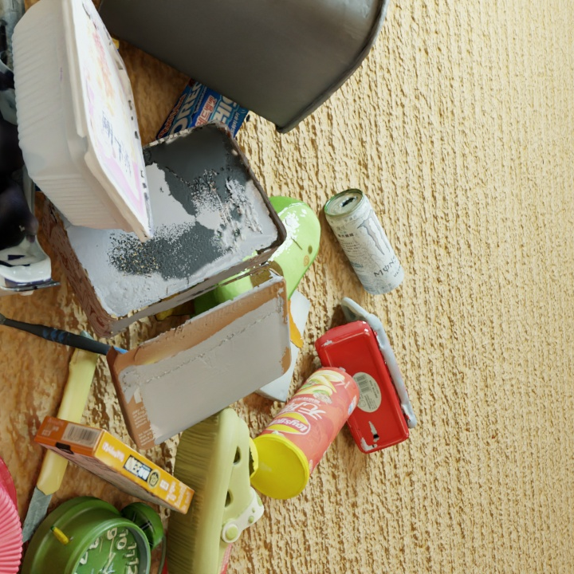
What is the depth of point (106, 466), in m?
0.650
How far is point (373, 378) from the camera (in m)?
0.940
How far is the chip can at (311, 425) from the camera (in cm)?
83.3
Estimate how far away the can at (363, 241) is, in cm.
97.5
